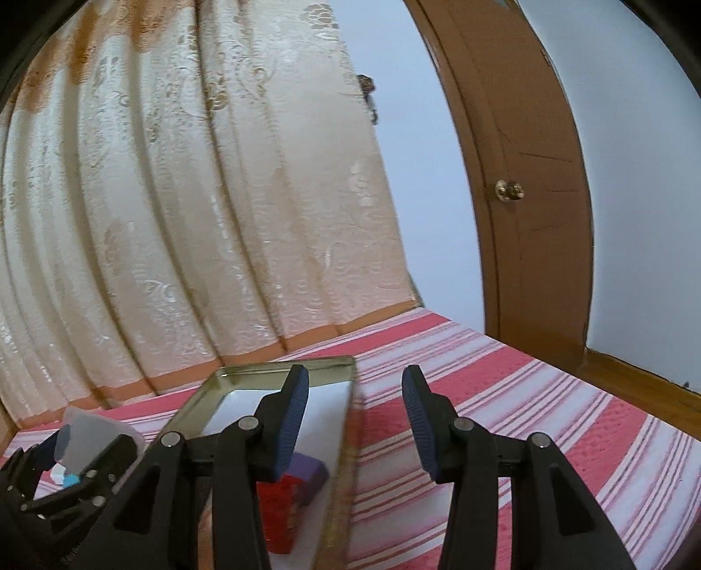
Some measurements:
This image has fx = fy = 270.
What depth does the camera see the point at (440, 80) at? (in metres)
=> The point at (440, 80) sits 0.480 m from the camera.
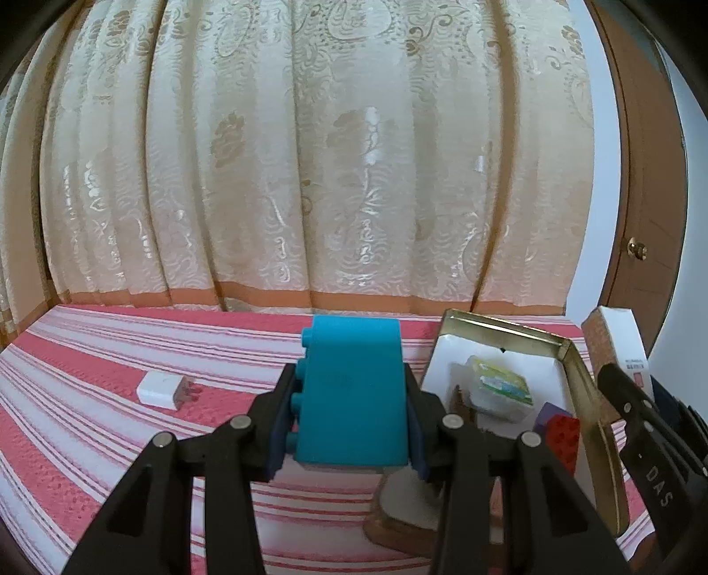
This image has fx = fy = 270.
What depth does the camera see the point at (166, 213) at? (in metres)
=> The point at (166, 213) sits 0.312 m from the camera.
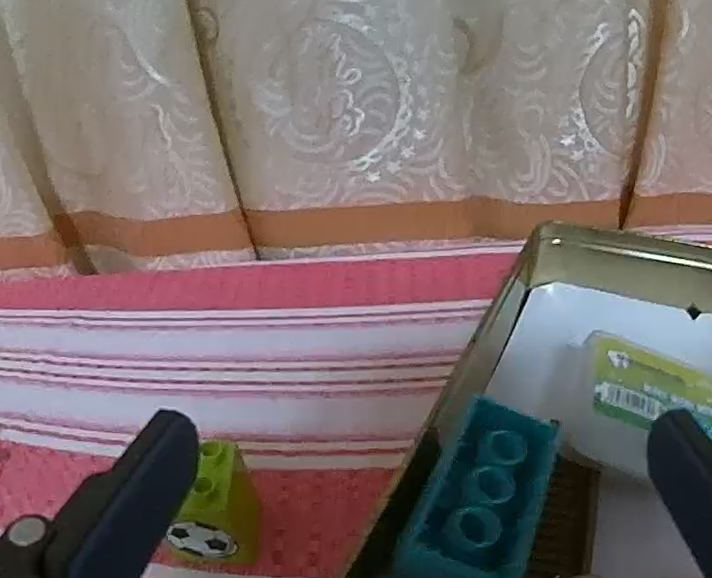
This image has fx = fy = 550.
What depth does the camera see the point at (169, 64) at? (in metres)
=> The point at (169, 64) sits 0.297 m from the camera.
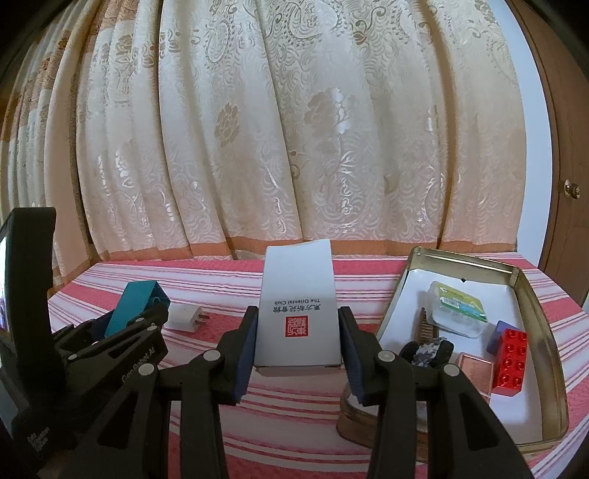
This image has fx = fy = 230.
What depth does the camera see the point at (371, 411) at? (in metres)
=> The point at (371, 411) sits 0.104 m from the camera.
